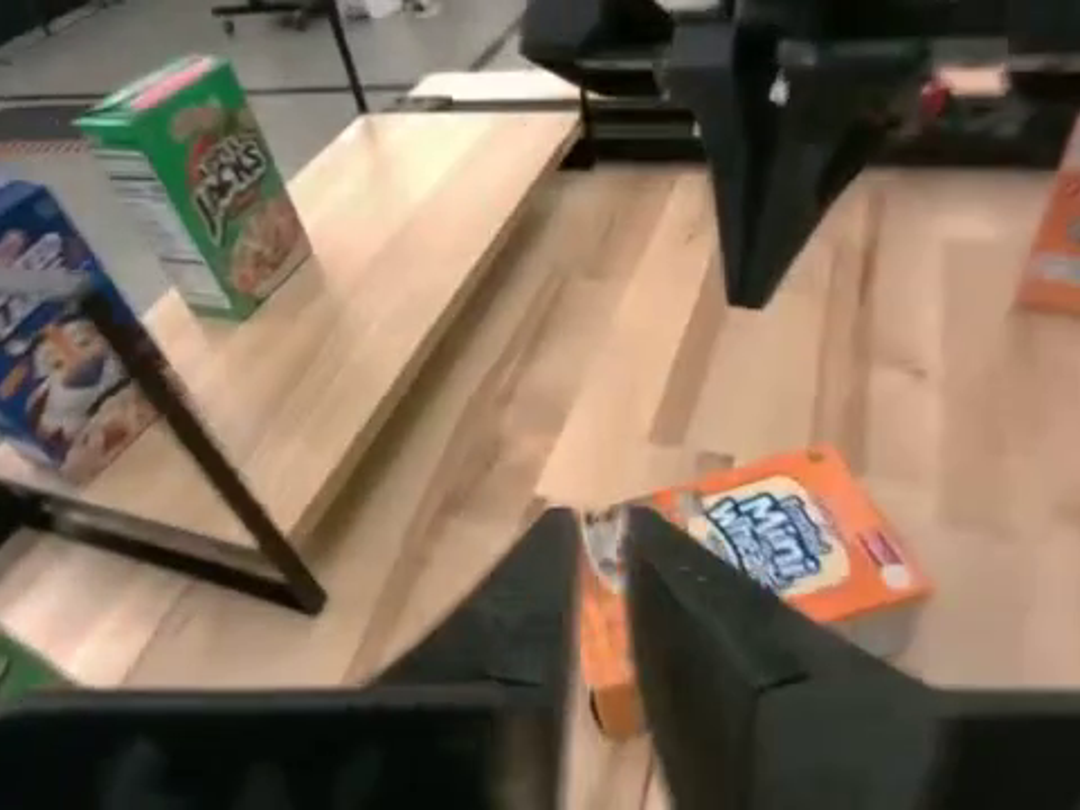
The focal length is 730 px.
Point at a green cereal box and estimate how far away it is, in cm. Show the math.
Position in the image: (174, 131)
Endpoints: (140, 227), (269, 154)
Apparent size = sqrt((269 - 140)^2 + (227 - 154)^2) = 148 px
Physical size ≈ 7.9 cm
Depth = focal length * physical size / apparent size = 730 * 7.9 / 148 = 39.0 cm
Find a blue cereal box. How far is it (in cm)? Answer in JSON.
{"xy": [14, 347], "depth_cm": 30.2}
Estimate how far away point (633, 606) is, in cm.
9.3
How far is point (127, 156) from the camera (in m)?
0.35
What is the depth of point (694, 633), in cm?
7.1
